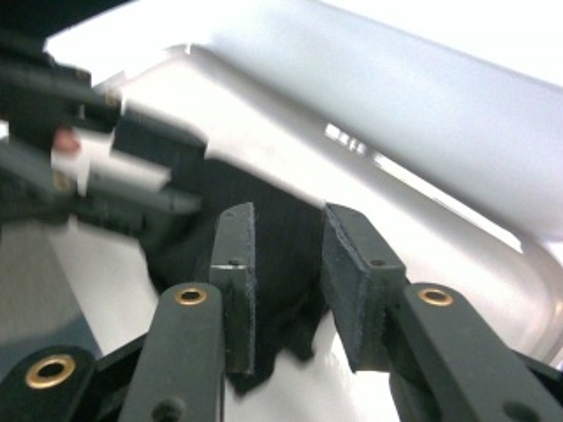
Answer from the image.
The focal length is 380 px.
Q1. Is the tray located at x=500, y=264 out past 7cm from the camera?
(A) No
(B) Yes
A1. B

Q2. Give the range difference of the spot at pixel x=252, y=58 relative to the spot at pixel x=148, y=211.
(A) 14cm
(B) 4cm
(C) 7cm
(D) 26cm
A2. A

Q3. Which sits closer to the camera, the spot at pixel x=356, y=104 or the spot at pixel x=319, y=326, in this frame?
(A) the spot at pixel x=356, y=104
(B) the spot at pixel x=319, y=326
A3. B

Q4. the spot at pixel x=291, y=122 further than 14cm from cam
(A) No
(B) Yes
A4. B

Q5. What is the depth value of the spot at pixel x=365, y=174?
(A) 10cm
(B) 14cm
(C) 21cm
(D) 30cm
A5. C

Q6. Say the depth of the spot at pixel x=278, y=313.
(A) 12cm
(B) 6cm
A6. A

